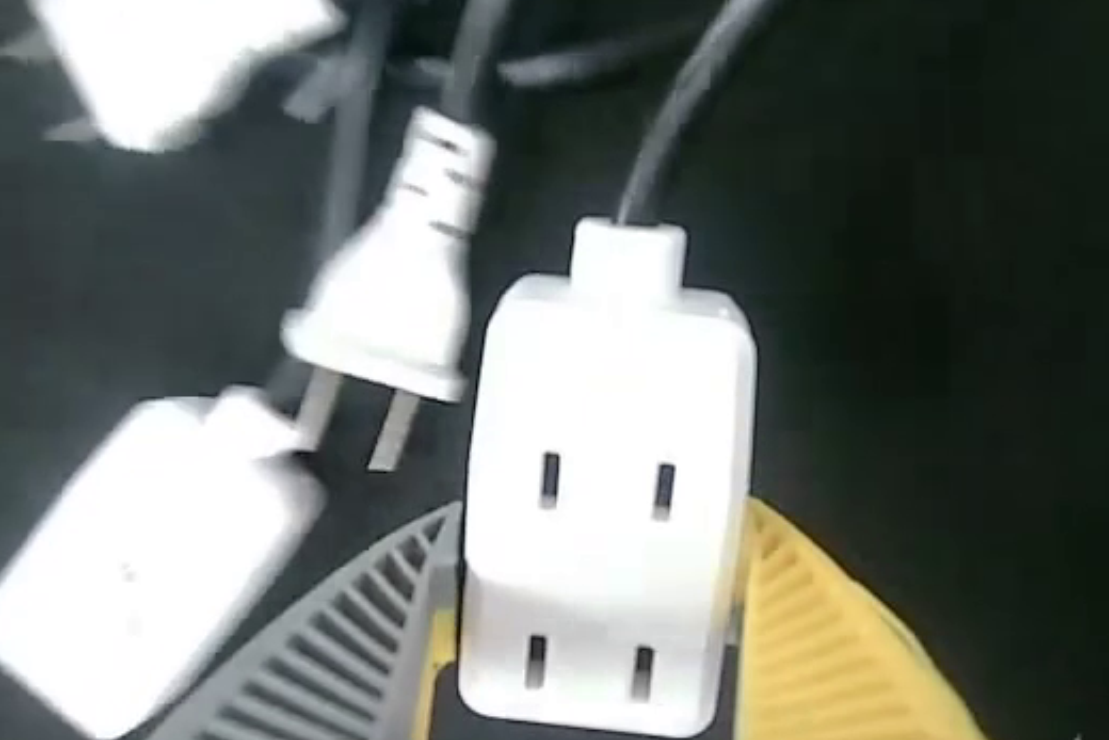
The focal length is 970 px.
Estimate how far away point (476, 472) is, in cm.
11.1
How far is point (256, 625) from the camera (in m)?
0.171
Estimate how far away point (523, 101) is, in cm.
14.8
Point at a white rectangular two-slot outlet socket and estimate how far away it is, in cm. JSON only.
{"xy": [613, 416], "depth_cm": 10.7}
